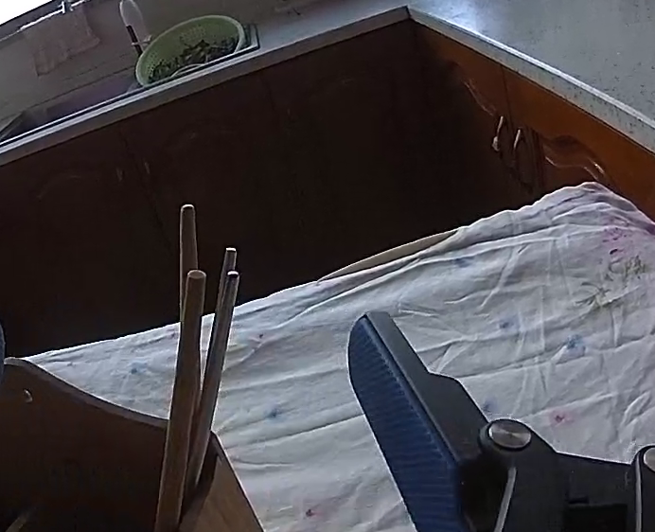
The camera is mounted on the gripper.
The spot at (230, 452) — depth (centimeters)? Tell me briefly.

38 centimeters, roughly.

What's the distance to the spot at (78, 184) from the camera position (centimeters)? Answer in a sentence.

The spot at (78, 184) sits about 129 centimeters away.

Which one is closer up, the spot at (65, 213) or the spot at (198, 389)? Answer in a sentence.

The nearer one is the spot at (198, 389).

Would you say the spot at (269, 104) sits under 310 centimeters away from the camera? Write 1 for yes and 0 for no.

1

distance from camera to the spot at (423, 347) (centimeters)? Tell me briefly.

Estimated at 42 centimeters.

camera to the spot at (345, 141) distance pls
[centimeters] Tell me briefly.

Somewhere near 132 centimeters.

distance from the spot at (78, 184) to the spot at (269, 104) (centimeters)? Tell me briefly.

Approximately 50 centimeters.

